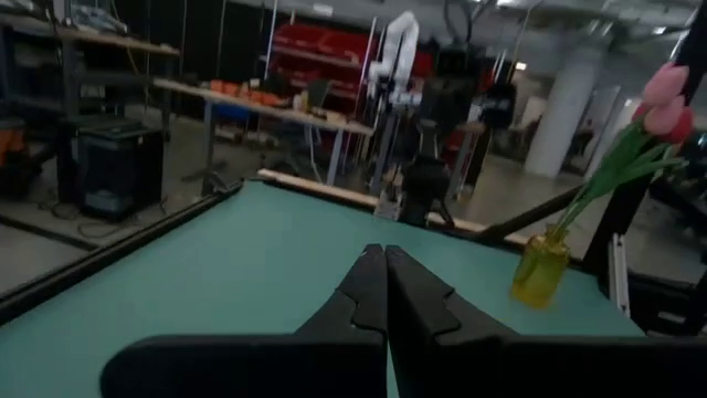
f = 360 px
Less than 820 cm from the camera: is that where the surface at (324, 90) is? Yes or no?
yes
what's the gap in depth from the surface at (310, 219) to the surface at (98, 217)
153 cm
farther from camera: the surface at (218, 33) or the surface at (641, 153)?
the surface at (218, 33)
What's farther from the viewpoint: the surface at (379, 65) or the surface at (335, 115)?
the surface at (335, 115)
